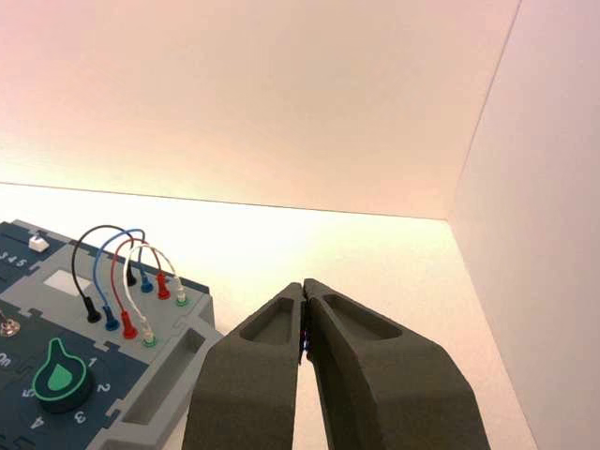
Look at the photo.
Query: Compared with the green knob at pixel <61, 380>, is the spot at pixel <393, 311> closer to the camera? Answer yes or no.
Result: No
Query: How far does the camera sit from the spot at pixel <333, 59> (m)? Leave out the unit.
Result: 0.579
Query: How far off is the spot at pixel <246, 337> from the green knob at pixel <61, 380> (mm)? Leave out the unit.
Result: 308
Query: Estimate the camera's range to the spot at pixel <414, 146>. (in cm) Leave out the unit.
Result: 65.0
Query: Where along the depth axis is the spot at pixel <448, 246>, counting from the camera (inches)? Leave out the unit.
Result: 26.3
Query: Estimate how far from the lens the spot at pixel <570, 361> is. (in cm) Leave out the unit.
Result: 39.3
